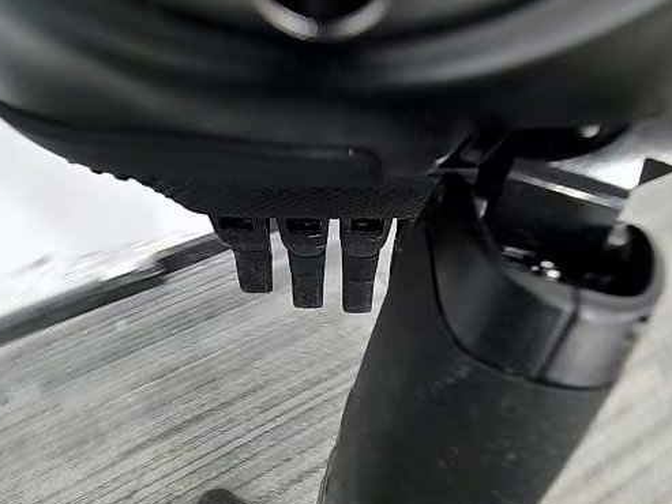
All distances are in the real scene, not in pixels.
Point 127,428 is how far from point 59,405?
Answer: Roughly 9.1 centimeters.
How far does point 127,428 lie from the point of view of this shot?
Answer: Roughly 52.9 centimeters.
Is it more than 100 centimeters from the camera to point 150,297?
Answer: No.
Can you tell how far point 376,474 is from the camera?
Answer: Roughly 7.2 centimeters.
